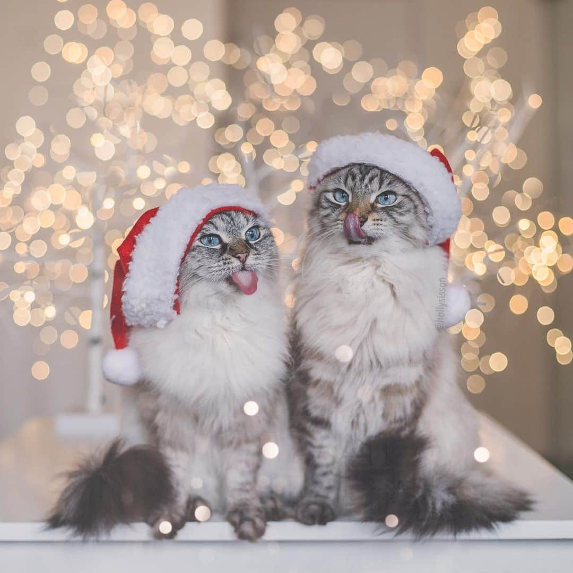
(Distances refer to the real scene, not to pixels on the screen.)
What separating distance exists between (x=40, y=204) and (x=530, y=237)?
1300 millimetres

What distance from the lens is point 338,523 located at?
797mm

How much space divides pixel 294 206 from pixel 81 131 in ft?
3.17

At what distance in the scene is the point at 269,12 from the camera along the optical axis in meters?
2.41

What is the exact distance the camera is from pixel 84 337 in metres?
2.09

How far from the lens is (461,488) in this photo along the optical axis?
0.81 metres

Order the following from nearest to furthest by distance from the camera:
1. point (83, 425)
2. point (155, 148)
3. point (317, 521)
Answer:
point (317, 521) → point (83, 425) → point (155, 148)

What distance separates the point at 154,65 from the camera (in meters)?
2.09

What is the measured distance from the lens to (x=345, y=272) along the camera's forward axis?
2.64ft

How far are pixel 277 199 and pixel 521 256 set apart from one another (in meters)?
0.63

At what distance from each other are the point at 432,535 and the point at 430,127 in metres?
1.78

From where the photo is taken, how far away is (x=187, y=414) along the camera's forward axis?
2.64ft

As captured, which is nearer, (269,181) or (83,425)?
(83,425)

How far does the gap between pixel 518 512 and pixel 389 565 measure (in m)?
0.19

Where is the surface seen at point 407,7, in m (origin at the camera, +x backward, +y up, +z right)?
(-2.41, 1.05, 0.45)

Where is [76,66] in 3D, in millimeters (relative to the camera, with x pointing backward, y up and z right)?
(-2064, 708, -676)

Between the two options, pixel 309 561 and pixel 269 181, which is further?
pixel 269 181

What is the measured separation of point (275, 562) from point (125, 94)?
1.22m

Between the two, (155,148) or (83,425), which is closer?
(83,425)

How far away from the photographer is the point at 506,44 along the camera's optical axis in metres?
2.42

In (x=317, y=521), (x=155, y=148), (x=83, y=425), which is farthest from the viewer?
(x=155, y=148)

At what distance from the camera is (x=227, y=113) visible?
2.37 meters

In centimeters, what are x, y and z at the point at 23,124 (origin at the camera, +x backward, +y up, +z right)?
(-200, 51, -82)
